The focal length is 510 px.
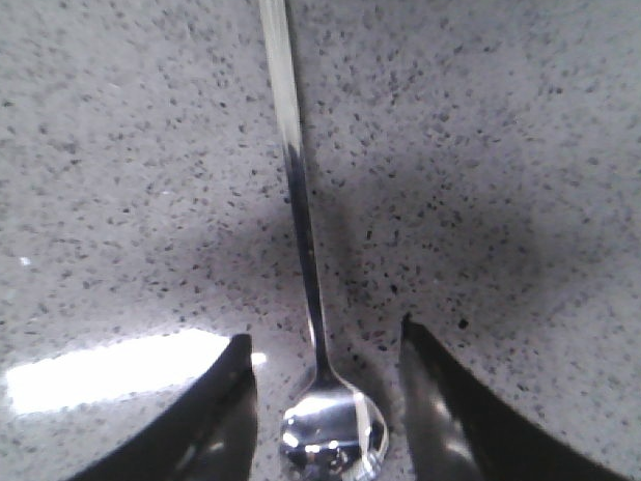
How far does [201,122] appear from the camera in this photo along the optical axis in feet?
0.560

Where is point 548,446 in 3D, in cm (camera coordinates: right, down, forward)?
(3.0, 2.7, 6.9)

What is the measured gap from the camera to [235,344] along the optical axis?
0.346 ft

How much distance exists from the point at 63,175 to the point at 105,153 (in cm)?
1.5

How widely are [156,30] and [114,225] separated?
0.216 ft

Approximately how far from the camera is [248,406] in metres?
0.100

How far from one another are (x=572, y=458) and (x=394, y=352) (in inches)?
4.46

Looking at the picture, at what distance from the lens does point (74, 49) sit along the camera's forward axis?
167 millimetres

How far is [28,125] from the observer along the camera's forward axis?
0.168 meters

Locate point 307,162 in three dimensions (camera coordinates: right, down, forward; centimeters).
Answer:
(-0.4, -2.7, 17.3)

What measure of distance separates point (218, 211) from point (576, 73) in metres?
0.132

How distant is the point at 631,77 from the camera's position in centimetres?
17.7

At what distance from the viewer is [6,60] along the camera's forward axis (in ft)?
0.545

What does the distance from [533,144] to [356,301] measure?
0.082 metres

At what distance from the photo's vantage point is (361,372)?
17.9 cm

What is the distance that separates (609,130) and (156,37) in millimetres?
157

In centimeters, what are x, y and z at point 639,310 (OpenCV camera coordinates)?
(11.3, 2.5, 18.3)

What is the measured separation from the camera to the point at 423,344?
10.3cm
